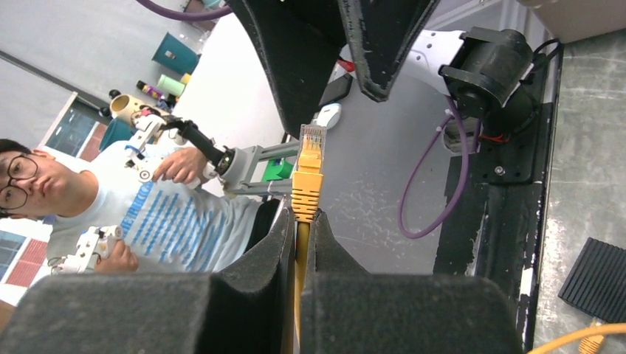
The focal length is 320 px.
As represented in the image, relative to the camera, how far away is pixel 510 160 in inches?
16.31

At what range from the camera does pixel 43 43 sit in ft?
6.948

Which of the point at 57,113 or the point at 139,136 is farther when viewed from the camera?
the point at 57,113

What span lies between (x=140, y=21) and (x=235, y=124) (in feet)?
4.101

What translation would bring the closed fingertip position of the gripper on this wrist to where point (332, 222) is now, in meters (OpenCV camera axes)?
(0.033, 0.075, 0.490)

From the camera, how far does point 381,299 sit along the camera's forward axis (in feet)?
0.104

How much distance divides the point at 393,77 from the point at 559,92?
1.351ft

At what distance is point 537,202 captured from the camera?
37.7 centimetres

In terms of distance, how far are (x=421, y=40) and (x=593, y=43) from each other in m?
0.226

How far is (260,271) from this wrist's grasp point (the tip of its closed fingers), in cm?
7.3

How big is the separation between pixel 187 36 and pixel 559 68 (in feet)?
9.072

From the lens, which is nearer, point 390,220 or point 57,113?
point 390,220

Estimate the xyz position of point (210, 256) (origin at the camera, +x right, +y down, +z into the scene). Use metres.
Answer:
(-0.342, 0.254, 1.003)

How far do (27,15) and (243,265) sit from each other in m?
2.952

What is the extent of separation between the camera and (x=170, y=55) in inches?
93.06

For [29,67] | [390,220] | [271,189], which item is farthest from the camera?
[29,67]

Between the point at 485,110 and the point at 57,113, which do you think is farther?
the point at 57,113

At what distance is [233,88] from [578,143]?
6.776 ft

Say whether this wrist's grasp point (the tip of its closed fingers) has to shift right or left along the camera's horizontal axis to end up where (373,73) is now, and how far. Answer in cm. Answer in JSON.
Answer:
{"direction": "right", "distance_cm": 2.6}

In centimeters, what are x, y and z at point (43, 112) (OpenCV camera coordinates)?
(-183.6, -42.0, 210.9)

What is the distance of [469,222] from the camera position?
42.4cm

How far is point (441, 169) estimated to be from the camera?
49.5 cm

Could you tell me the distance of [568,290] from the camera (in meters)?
0.299

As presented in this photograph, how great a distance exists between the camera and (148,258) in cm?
91.1

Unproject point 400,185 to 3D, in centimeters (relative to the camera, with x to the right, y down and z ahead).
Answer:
(13.9, 1.7, 54.6)

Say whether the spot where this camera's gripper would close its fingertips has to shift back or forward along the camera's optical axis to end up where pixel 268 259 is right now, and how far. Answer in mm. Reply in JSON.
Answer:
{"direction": "back", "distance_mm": 63}

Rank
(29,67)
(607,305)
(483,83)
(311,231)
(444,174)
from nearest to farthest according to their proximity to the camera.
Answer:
(311,231), (607,305), (483,83), (444,174), (29,67)
